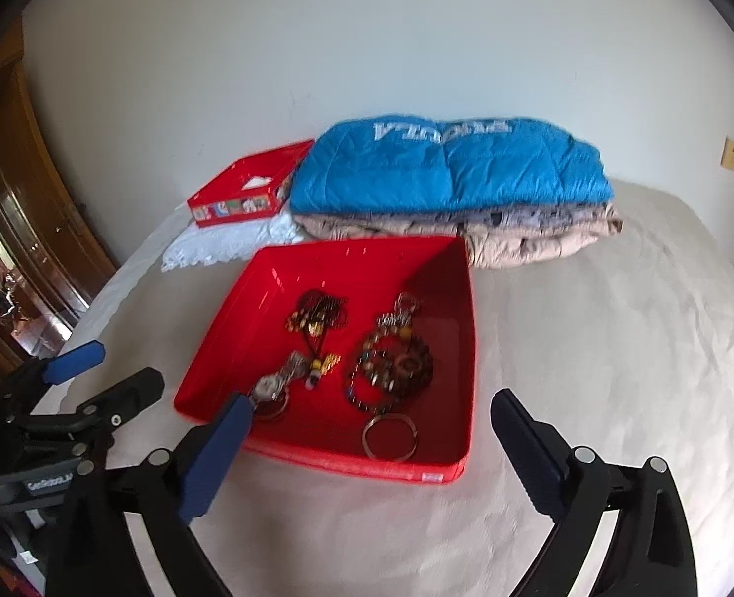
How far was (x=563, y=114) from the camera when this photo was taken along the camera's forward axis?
17.40 inches

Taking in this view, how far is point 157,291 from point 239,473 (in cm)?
42.5

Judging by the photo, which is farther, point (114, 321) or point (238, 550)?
point (114, 321)

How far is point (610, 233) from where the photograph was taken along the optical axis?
0.330 metres

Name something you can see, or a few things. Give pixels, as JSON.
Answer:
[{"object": "plain metal bangle", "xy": [389, 437]}]

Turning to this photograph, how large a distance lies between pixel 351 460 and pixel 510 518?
13.7 cm

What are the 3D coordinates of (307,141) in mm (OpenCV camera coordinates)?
(-143, -376, 648)

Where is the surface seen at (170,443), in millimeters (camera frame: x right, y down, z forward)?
(-227, 164, 265)

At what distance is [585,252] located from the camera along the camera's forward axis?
1.120 feet

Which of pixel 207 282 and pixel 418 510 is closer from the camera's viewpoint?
pixel 418 510

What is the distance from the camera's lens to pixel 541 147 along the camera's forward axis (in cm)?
32.9

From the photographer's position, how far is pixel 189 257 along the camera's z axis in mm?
516

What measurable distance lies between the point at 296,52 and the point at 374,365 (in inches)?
25.67

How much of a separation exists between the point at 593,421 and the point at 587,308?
13.9 centimetres

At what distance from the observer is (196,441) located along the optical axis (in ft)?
0.237

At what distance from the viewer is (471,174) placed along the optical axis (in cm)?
34.5

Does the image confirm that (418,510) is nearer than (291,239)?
Yes

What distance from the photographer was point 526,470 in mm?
73
